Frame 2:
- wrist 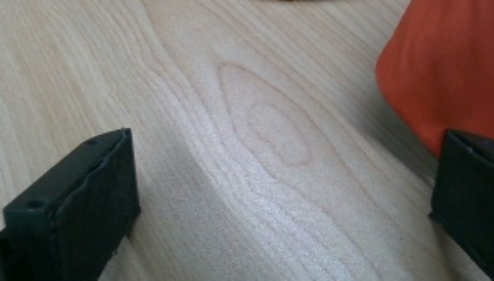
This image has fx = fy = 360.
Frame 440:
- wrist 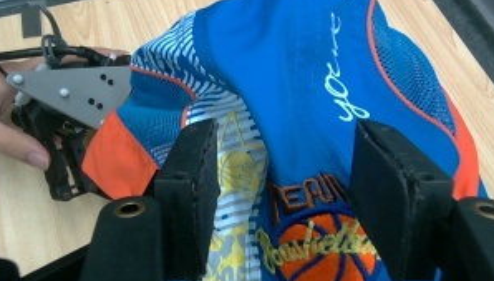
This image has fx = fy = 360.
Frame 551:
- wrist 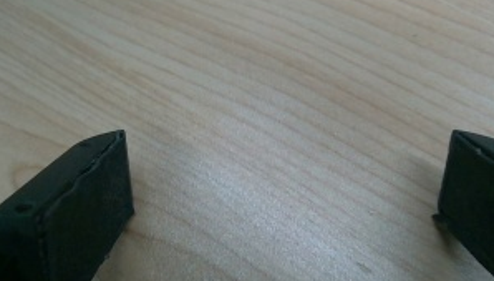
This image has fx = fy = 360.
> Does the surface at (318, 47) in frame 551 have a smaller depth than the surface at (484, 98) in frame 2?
No.
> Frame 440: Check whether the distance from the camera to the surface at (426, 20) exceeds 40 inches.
No.
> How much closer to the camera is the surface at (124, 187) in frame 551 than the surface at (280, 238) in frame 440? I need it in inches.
1.1 inches.
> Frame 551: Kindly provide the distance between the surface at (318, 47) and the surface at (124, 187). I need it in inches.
Around 3.1 inches.
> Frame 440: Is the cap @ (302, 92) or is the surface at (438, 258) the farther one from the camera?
The cap @ (302, 92).
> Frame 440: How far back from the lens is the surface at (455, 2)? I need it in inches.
Around 53.2 inches.
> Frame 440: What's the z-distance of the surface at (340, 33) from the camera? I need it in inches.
Around 5.8 inches.
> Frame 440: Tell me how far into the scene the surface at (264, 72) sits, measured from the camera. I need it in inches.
Around 4.7 inches.
